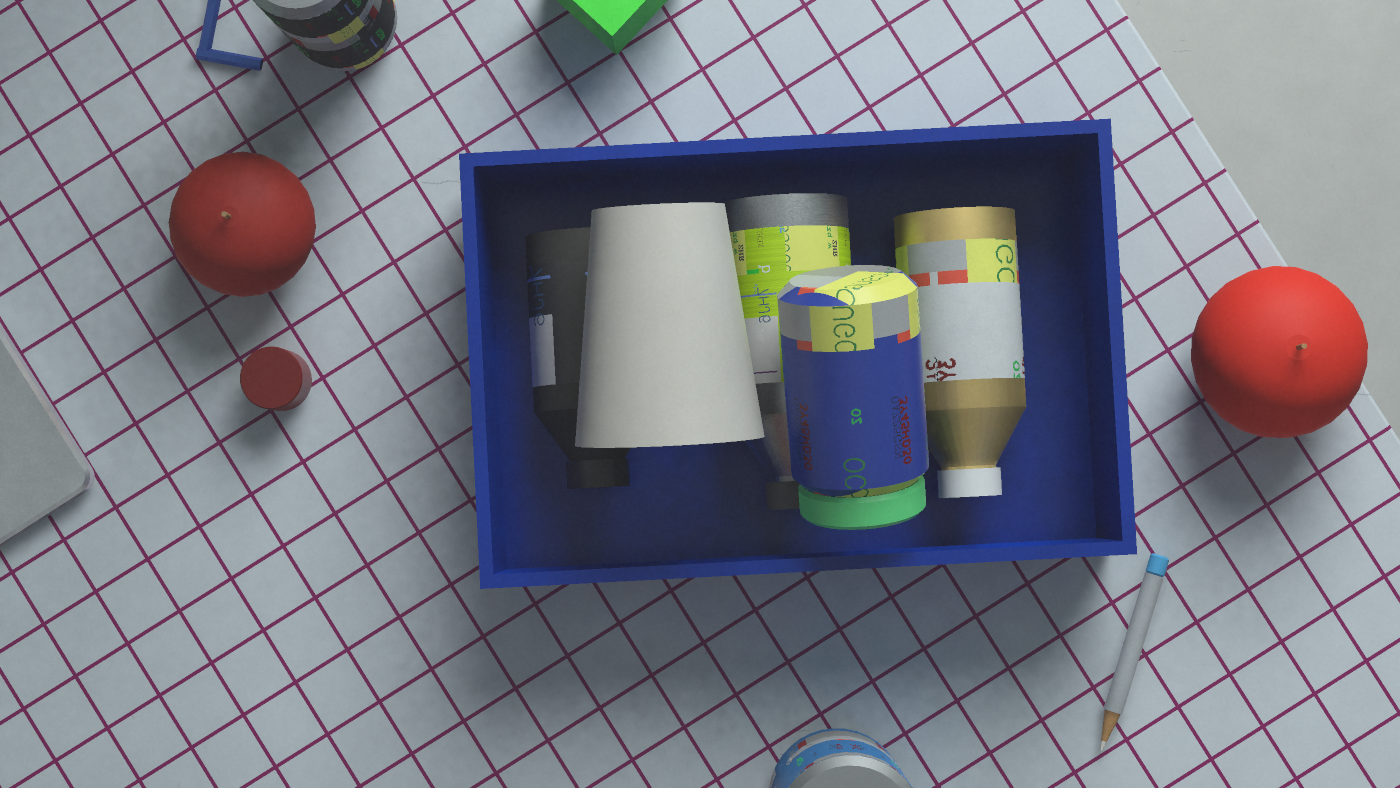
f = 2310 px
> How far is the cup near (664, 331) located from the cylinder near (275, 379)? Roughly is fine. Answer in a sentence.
Between the cup near (664, 331) and the cylinder near (275, 379), the distance is 216 millimetres.
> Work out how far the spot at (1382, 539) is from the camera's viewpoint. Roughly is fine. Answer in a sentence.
The spot at (1382, 539) lies at roughly 1127 millimetres from the camera.
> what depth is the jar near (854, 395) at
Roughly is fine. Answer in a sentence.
Judging by eye, the jar near (854, 395) is 1006 millimetres from the camera.
